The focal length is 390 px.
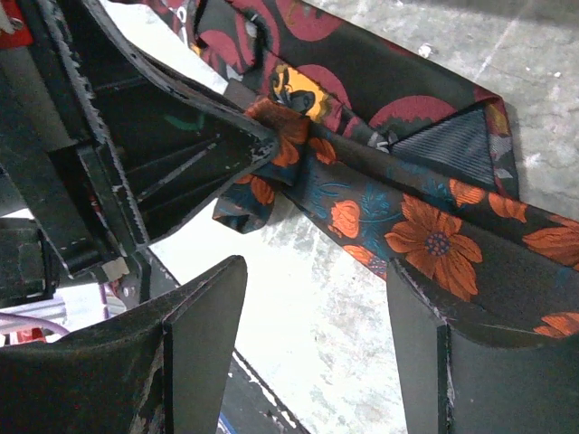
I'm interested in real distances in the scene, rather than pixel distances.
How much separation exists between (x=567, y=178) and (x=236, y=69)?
0.20 meters

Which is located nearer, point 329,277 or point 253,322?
point 329,277

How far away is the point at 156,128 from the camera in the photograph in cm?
14.8

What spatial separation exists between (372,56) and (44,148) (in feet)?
0.45

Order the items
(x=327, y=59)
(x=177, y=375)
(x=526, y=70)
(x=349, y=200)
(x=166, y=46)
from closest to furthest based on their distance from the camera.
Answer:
(x=177, y=375) → (x=526, y=70) → (x=349, y=200) → (x=327, y=59) → (x=166, y=46)

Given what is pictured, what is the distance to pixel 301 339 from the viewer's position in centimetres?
24.0

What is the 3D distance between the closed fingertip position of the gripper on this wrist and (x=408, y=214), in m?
0.04

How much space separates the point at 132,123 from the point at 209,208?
0.599ft

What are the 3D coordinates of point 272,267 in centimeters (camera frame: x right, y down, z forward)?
(-1.0, 3.3, 26.0)

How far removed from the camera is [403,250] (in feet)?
0.52

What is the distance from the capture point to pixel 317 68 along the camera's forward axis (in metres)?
0.21

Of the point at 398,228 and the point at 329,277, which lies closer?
the point at 398,228

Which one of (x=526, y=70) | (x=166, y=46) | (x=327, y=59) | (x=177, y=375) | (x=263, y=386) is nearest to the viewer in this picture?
(x=177, y=375)

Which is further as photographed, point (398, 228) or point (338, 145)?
point (338, 145)

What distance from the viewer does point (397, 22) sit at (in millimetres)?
173

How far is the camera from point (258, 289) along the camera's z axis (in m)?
0.27

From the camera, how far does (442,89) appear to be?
0.492 feet

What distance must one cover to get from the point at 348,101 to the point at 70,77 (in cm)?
12.3

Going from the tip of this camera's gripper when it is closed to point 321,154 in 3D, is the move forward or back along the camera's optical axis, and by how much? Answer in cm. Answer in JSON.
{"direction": "forward", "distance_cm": 4.3}

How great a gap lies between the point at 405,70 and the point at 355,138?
1.53 inches

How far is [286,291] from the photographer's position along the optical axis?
25.0 centimetres

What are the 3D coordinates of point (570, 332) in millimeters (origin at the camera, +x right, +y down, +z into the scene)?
(87, 36, 112)

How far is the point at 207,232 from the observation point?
326 mm

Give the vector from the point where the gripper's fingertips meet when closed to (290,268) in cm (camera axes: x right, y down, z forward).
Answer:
(-0.9, 1.4, 9.6)

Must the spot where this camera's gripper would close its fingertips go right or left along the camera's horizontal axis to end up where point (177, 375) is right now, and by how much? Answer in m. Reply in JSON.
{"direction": "left", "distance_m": 0.034}

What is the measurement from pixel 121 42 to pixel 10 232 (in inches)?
14.66

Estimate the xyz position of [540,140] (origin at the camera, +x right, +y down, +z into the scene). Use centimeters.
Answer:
(8.9, -2.7, 13.0)
